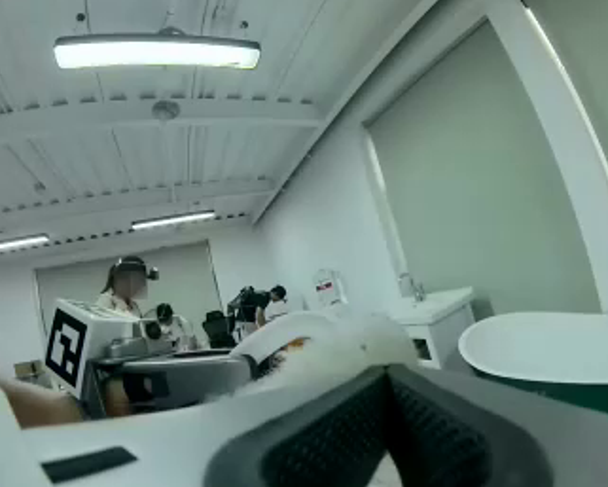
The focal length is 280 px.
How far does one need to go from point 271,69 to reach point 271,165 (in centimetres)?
180.3

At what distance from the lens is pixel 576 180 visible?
94.6 centimetres

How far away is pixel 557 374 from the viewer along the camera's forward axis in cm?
104.3

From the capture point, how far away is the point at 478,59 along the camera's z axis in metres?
1.411

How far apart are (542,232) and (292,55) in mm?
2157

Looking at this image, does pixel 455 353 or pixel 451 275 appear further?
pixel 451 275

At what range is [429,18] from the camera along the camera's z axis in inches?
58.87

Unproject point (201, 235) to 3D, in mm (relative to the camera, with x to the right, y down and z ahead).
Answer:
(-1663, -109, 4800)

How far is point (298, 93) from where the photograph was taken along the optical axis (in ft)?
8.090

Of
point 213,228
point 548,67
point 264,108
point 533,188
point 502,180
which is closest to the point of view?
point 548,67

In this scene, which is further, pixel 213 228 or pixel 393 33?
pixel 213 228

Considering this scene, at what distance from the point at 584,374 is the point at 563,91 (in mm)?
1467

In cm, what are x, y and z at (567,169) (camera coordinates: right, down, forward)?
(126.1, -35.3, 97.9)

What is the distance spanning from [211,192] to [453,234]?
10.539 feet

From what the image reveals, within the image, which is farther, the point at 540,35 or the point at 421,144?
the point at 421,144

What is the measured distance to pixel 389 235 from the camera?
2415 mm

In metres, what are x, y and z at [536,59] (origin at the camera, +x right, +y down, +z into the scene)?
(1.155, -0.976, 0.980)

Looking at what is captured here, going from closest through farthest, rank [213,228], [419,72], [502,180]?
1. [502,180]
2. [419,72]
3. [213,228]

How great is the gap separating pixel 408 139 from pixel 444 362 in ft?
5.616

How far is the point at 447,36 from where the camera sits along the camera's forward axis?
1488mm

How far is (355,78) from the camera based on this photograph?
6.833 ft

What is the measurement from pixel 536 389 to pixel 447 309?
806 millimetres

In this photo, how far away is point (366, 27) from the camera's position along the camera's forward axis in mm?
1757
